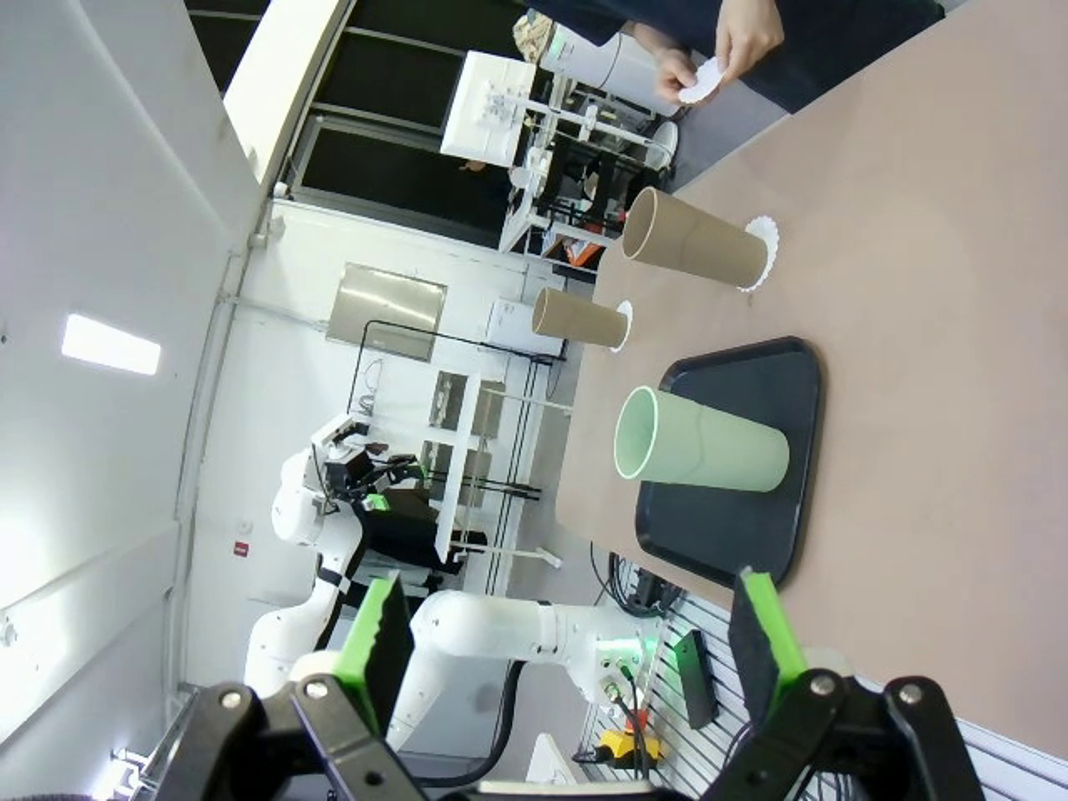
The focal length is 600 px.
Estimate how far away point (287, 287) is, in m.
4.185
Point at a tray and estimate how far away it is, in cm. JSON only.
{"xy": [713, 533], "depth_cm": 66.4}
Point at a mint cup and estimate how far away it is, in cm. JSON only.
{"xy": [673, 441], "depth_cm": 51.0}
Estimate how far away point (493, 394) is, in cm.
436.7
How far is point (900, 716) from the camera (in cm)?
7.9
